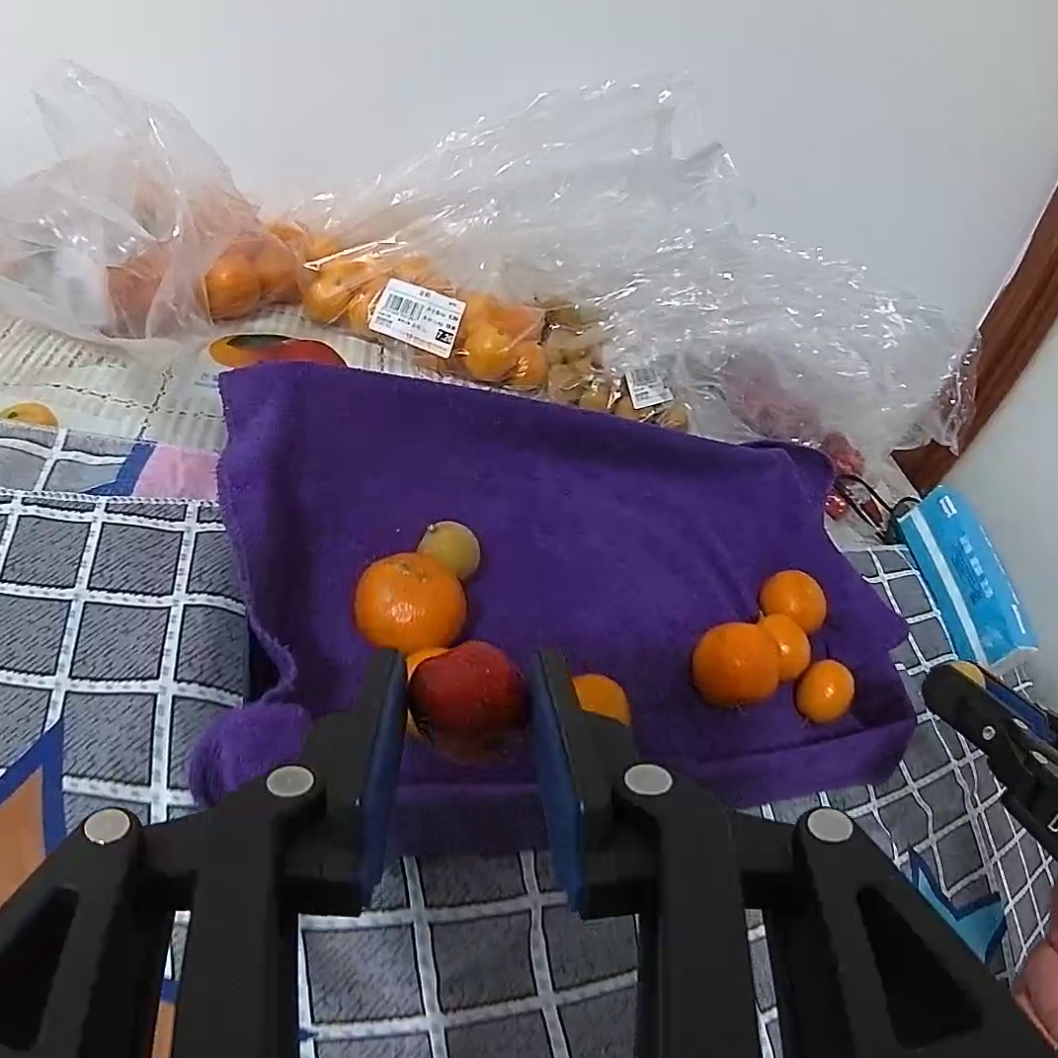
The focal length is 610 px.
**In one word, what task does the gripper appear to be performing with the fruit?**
Grasping

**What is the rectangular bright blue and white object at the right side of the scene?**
A soft blue and white package

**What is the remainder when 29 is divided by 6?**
The remainder is 5.

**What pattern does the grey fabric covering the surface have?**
The grey fabric has a checked pattern of white lines.

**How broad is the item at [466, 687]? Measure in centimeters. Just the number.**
2.2

